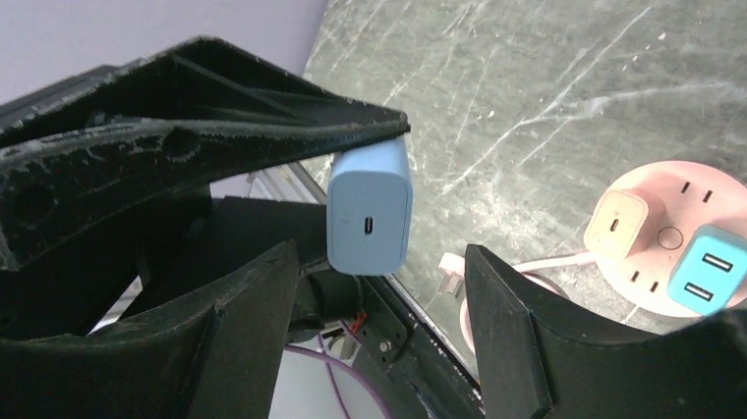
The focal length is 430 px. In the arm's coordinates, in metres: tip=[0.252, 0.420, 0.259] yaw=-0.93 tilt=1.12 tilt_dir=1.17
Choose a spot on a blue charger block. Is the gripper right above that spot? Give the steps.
Blue charger block: at (717, 261)
Going straight down, the gripper lands at: (382, 251)
Error right in the picture ≈ 0.069 m
Error up in the picture ≈ -0.011 m
Picture right, in the arm's axes = (cos(yaw), sin(yaw)) = (cos(-0.93), sin(-0.93)) = (0.598, -0.802)
Picture up, in the arm's axes = (-sin(yaw), cos(yaw)) = (0.802, 0.598)
Move = error right × picture right + error up × picture up = 0.069 × (0.598, -0.802) + (-0.011) × (0.802, 0.598) = (0.032, -0.062) m
Target = tip + move = (0.252, 0.420) + (0.032, -0.062) = (0.284, 0.358) m
Distance to move = √(0.032² + (-0.062)²) = 0.070 m
Lined up (within 0.02 m)? 0.070 ≥ 0.02, so no
